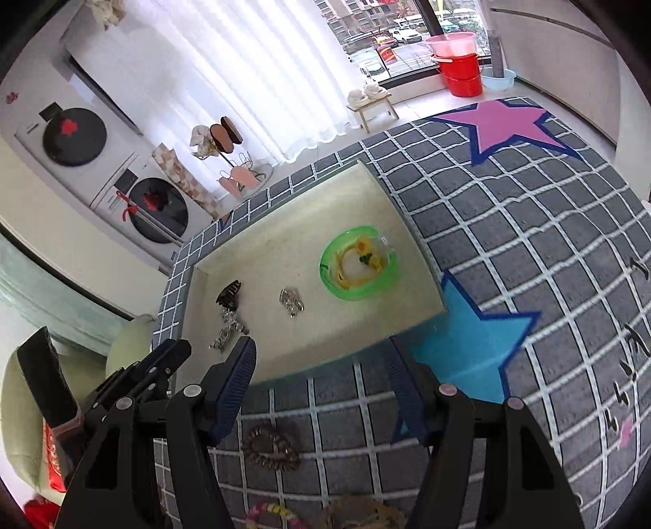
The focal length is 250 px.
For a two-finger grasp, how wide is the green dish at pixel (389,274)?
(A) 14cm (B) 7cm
B
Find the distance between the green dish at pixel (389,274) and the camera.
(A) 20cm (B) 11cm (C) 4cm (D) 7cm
A
